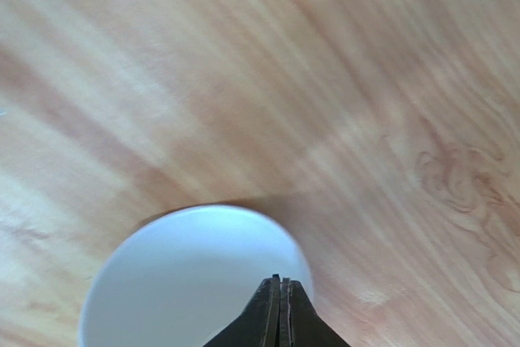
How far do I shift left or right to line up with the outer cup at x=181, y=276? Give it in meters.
0.046 meters to the left

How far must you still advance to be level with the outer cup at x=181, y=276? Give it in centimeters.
3.5 centimeters

